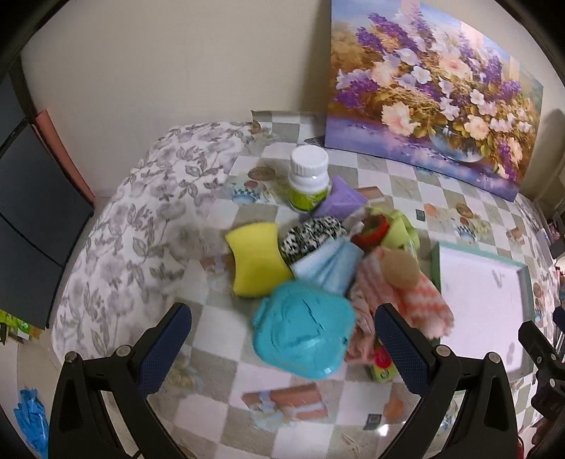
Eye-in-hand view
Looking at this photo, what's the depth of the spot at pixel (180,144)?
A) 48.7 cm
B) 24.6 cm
A
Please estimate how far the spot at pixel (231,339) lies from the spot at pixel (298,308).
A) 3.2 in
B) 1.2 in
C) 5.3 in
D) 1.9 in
C
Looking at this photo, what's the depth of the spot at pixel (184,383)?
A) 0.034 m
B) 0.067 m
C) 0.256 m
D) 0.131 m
C
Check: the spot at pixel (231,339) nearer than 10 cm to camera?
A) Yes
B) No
B
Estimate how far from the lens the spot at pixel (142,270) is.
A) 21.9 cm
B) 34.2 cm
B
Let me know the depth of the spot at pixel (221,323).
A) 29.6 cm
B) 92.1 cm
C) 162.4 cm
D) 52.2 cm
A
